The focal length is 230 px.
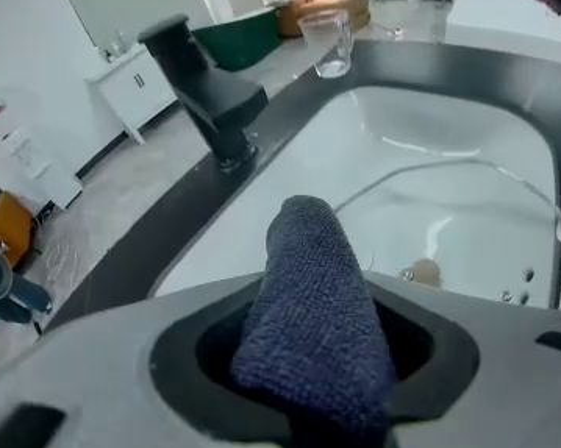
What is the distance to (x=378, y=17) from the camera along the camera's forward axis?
2238mm

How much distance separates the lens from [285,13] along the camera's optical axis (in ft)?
7.292

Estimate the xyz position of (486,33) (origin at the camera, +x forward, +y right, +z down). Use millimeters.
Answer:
(584, 939, -797)

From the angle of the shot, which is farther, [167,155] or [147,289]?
[167,155]

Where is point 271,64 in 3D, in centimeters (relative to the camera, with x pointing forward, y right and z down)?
(223.8, -14.3, -177.2)

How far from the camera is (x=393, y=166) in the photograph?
0.340 m

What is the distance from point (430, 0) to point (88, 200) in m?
5.392

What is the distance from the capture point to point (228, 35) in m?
1.979

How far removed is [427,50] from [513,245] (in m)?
0.355

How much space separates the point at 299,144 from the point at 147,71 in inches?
91.51

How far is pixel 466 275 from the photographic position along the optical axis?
0.253m

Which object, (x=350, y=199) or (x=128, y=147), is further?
(x=128, y=147)

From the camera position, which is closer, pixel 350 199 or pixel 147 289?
pixel 147 289

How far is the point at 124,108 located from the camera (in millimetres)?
1808

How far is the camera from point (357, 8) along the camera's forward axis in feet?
6.517

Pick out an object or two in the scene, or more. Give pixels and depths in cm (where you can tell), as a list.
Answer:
- lid [503, 209]: 22.6 cm
- cloth [313, 295]

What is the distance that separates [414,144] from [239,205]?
27.5 cm

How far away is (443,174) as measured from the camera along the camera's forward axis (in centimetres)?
29.3
